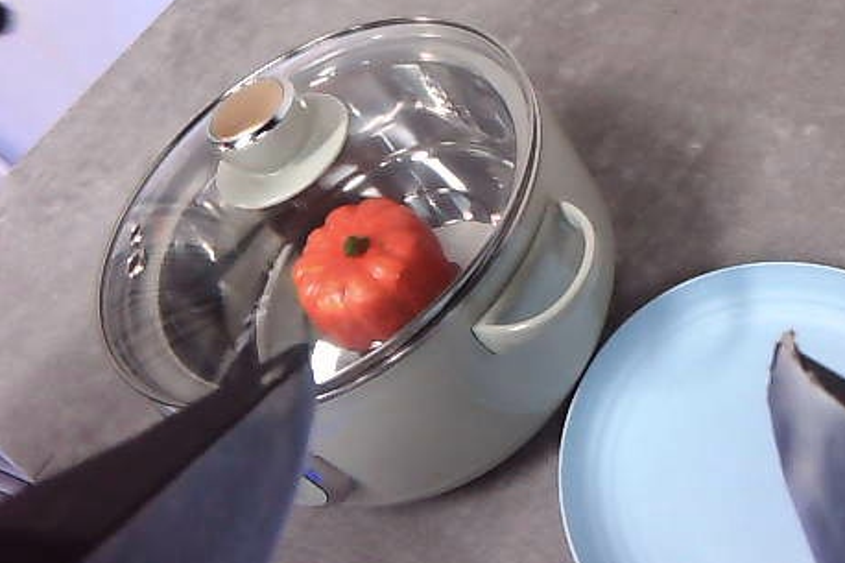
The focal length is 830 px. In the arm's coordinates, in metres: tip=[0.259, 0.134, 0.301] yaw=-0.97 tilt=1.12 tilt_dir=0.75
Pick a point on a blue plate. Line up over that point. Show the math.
Blue plate: at (679, 515)
Where the gripper would land: below the image
Error right in the image ≈ 0.024 m
Error up in the image ≈ -0.039 m (as if seen from straight overhead; perspective puts the point's pixel above the landing spot)
Image right, in the arm's axes = (cos(yaw), sin(yaw)) = (cos(-0.97), sin(-0.97)) = (0.565, -0.825)
Image up, in the arm's axes = (-sin(yaw), cos(yaw)) = (0.825, 0.565)
Move = error right · image right + error up · image up = 0.024 · (0.565, -0.825) + (-0.039) · (0.825, 0.565) = (-0.019, -0.042) m
New position = tip + move = (0.259, 0.134) + (-0.019, -0.042) = (0.240, 0.092) m
Length of the move = √((-0.019)² + (-0.042)²) = 0.046 m
Lined up before the move (within 0.02 m)? 0.046 ≥ 0.02, so no
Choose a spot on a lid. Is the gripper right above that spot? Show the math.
Lid: at (412, 113)
Where the gripper would land: below the image
Error right in the image ≈ -0.140 m
Error up in the image ≈ 0.303 m
Image right, in the arm's axes = (cos(yaw), sin(yaw)) = (cos(-0.97), sin(-0.97)) = (0.565, -0.825)
Image up, in the arm's axes = (-sin(yaw), cos(yaw)) = (0.825, 0.565)
Move = error right · image right + error up · image up = -0.140 · (0.565, -0.825) + 0.303 · (0.825, 0.565) = (0.171, 0.287) m
New position = tip + move = (0.259, 0.134) + (0.171, 0.287) = (0.430, 0.421) m
Length of the move = √(0.171² + 0.287²) = 0.334 m
Lined up (within 0.02 m)? 0.334 ≥ 0.02, so no
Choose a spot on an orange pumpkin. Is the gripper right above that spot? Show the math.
Orange pumpkin: at (371, 266)
Where the gripper would land: below the image
Error right in the image ≈ -0.142 m
Error up in the image ≈ 0.179 m
Image right, in the arm's axes = (cos(yaw), sin(yaw)) = (cos(-0.97), sin(-0.97)) = (0.565, -0.825)
Image up, in the arm's axes = (-sin(yaw), cos(yaw)) = (0.825, 0.565)
Move = error right · image right + error up · image up = -0.142 · (0.565, -0.825) + 0.179 · (0.825, 0.565) = (0.067, 0.218) m
New position = tip + move = (0.259, 0.134) + (0.067, 0.218) = (0.326, 0.352) m
Length of the move = √(0.067² + 0.218²) = 0.228 m
Lined up (within 0.02 m)? 0.228 ≥ 0.02, so no
